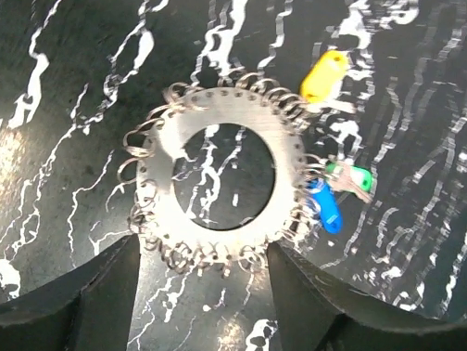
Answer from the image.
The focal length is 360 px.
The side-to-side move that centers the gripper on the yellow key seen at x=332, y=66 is 10.1 centimeters to the right.
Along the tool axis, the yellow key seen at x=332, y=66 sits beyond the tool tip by 19.5 centimeters.
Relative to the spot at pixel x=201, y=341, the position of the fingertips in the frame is higher.
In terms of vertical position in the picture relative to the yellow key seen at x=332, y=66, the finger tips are further down.
